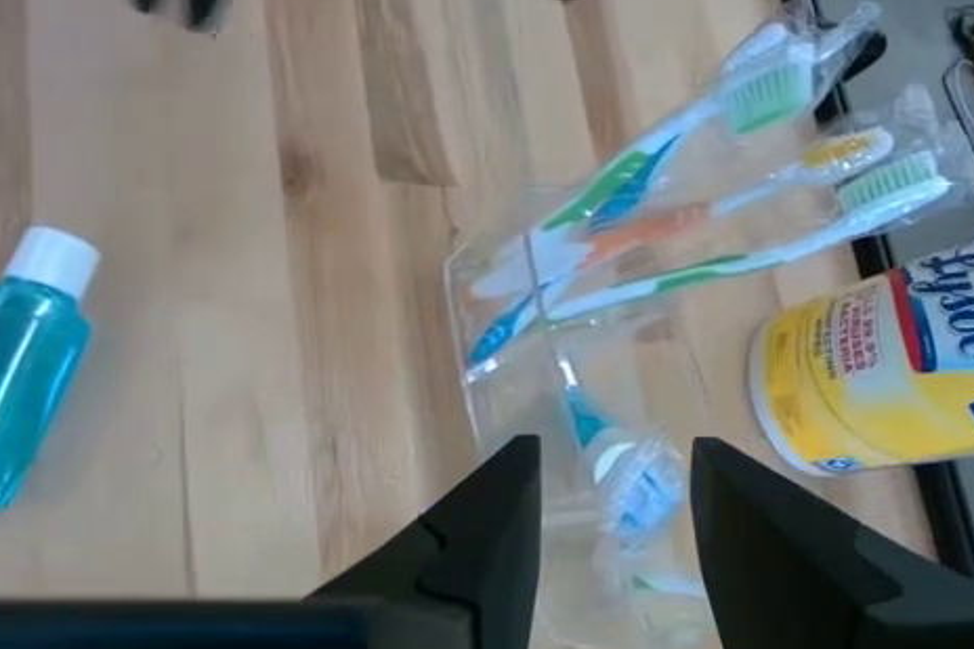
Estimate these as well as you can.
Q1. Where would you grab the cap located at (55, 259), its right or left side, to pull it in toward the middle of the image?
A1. right

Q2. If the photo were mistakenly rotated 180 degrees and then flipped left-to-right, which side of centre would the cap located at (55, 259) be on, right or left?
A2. left

